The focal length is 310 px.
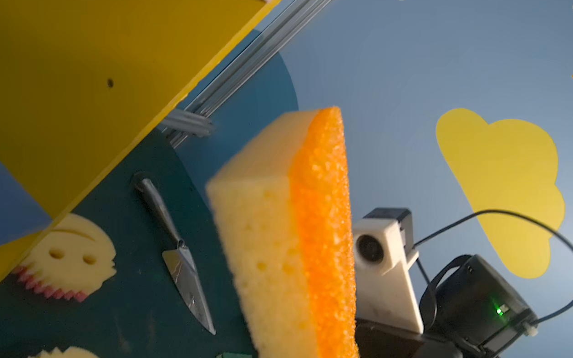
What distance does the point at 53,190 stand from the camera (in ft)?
0.93

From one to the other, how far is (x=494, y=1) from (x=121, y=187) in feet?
2.48

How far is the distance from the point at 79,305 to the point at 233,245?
1.438ft

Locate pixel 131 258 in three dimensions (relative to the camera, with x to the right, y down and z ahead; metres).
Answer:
(-0.242, 0.122, 0.502)

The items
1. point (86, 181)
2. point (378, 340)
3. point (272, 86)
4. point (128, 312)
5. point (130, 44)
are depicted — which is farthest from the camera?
point (272, 86)

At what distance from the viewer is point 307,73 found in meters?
0.72

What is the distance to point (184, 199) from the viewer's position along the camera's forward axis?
27.48 inches

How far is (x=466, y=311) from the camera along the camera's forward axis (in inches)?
8.85

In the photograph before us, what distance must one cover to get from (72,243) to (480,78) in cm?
72.2

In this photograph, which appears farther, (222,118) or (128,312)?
(222,118)

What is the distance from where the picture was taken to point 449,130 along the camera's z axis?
2.016 ft

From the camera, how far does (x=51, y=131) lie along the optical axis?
27.2cm

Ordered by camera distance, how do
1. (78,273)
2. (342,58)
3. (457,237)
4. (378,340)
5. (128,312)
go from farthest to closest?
1. (342,58)
2. (457,237)
3. (128,312)
4. (78,273)
5. (378,340)

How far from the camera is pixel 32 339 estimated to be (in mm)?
344

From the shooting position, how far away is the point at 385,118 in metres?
0.66

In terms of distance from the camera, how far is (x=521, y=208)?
1.839ft

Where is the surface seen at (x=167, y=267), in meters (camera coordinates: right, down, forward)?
(-0.205, 0.149, 0.546)

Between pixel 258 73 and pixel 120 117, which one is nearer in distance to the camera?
pixel 120 117

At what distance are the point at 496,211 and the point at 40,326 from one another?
743 mm

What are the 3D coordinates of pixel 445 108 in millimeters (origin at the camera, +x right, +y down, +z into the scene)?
(327, -129, 618)

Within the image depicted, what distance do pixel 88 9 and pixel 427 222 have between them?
2.002 feet

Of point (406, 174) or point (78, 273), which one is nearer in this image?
point (78, 273)

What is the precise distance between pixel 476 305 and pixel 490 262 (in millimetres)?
453
